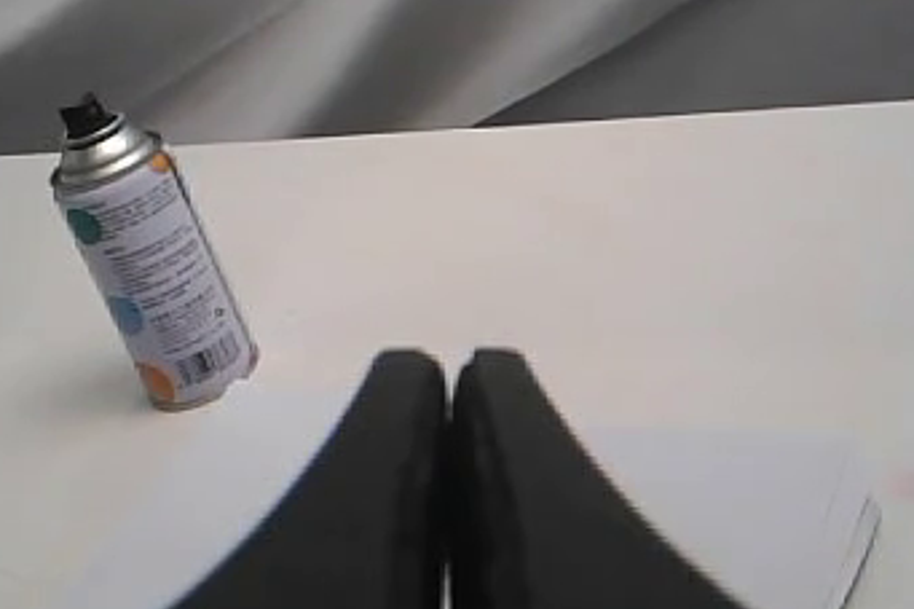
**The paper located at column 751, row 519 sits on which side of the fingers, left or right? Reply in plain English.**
To line up with the paper, the gripper must shift right.

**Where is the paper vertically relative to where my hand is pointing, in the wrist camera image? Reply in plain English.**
Viewed through the wrist-mounted camera, the paper is displaced vertically from the gripper's boresight by 20.8cm down.

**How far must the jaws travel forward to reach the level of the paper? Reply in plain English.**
To be level with the paper, the gripper must still advance 28.2cm.

